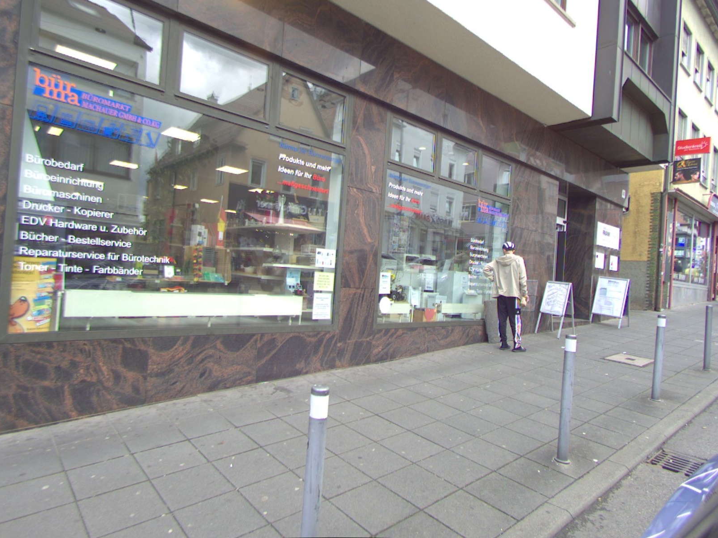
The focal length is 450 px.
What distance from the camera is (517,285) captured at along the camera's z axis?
7.10m

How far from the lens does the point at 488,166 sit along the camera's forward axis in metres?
8.67

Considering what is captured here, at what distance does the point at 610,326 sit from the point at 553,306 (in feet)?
7.83

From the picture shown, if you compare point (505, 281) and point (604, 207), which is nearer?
point (505, 281)

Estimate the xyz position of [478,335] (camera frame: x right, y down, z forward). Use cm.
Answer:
(197, 106, 750)

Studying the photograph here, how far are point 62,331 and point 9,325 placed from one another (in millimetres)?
360

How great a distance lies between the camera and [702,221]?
18994 mm

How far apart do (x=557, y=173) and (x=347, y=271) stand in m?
5.77

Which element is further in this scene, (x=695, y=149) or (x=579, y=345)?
(x=695, y=149)

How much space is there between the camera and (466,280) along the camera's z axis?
837 cm

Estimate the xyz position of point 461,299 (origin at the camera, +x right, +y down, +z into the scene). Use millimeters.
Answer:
(1866, 527, 8245)

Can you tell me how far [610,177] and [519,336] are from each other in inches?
239

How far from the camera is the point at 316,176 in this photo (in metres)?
5.11

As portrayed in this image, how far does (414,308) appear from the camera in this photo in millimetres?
6813

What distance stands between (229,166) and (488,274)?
5952 mm

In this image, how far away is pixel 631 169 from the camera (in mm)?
11802

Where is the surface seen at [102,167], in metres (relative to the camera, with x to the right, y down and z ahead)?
(-6.53, -2.47, 10.99)

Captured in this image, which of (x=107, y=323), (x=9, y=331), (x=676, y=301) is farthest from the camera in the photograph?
(x=676, y=301)

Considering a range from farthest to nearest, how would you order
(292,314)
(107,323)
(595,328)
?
(595,328) → (292,314) → (107,323)

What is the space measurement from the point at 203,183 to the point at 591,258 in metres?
10.2

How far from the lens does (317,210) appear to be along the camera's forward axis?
6.13m

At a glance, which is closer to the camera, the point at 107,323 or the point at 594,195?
the point at 107,323

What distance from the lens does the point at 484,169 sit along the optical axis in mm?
8917
